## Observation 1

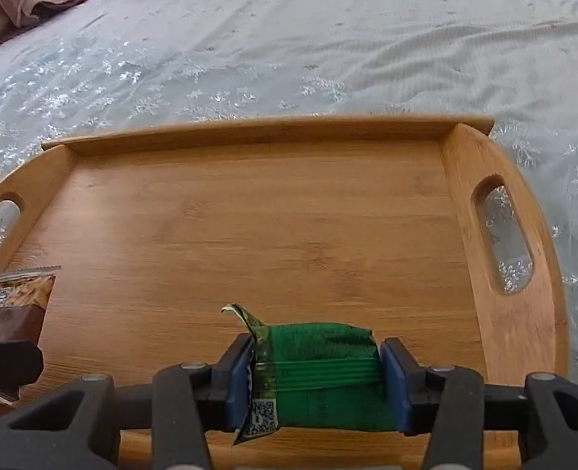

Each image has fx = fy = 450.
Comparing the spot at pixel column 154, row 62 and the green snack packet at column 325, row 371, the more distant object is the spot at pixel column 154, row 62.
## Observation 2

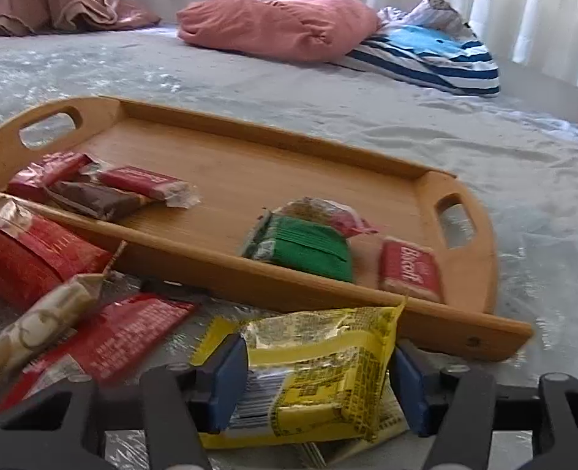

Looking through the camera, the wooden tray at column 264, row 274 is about 211mm away.
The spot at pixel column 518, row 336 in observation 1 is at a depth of 176mm.
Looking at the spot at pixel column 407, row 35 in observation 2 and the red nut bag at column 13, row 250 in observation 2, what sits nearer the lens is the red nut bag at column 13, row 250 in observation 2.
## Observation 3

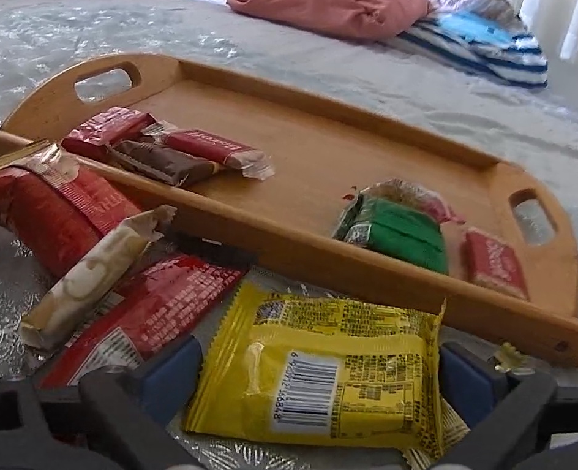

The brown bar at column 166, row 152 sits 230mm from the camera.
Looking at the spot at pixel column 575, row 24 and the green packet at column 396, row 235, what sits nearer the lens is the green packet at column 396, row 235.
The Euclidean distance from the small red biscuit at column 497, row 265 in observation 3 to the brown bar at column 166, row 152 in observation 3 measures 189mm.
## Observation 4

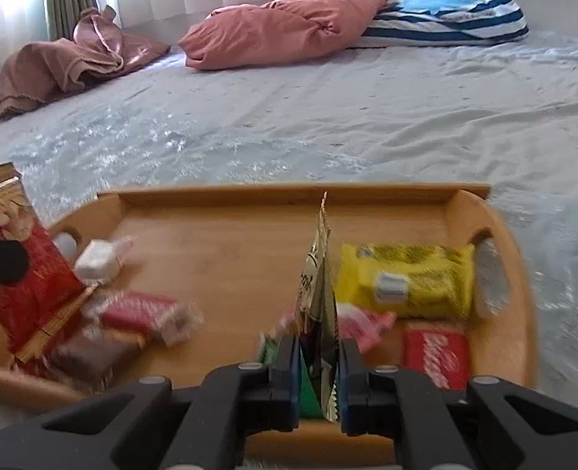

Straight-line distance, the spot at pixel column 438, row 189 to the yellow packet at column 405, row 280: 135mm.
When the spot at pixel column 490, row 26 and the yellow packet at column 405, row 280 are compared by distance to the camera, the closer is the yellow packet at column 405, row 280.
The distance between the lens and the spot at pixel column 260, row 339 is 266mm.
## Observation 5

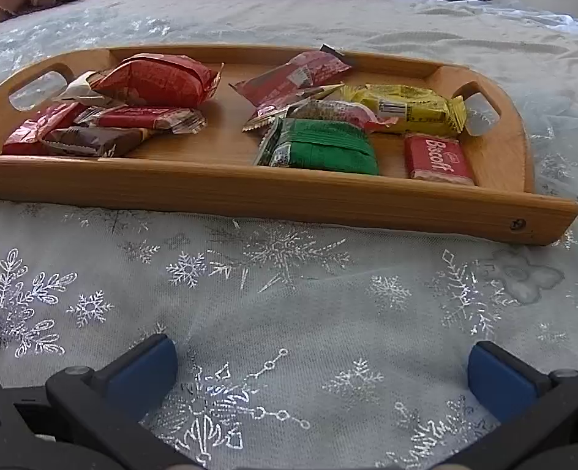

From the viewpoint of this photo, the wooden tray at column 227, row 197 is 201mm away.
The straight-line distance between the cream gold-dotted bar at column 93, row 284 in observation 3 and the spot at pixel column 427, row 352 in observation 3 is 114mm.
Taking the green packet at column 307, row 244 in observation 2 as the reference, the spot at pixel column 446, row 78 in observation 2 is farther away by 983mm.
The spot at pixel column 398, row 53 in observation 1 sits 451mm from the camera.
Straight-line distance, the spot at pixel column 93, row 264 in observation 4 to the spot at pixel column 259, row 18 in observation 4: 922mm.
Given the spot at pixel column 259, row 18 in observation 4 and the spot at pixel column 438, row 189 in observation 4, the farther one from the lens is the spot at pixel column 259, row 18 in observation 4.
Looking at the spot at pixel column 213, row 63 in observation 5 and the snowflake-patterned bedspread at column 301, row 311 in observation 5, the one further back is the spot at pixel column 213, row 63 in observation 5.
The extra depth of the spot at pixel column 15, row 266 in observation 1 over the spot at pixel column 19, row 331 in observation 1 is 99mm.
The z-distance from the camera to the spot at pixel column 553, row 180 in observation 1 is 270mm.
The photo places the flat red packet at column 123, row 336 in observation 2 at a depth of 163mm.
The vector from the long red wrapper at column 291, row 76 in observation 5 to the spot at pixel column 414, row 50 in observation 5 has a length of 272mm.
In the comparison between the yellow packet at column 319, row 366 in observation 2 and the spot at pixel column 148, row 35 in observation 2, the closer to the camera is the yellow packet at column 319, row 366 in observation 2.
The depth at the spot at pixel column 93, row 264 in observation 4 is 324mm.
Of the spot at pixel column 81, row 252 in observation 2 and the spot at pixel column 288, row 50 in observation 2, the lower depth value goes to the spot at pixel column 81, row 252 in observation 2.
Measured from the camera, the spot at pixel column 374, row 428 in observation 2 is 124mm away.
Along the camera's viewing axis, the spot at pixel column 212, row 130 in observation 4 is 628mm out.
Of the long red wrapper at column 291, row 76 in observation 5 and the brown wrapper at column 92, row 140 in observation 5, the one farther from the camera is the long red wrapper.
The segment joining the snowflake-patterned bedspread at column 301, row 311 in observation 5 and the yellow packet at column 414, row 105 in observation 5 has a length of 172mm.
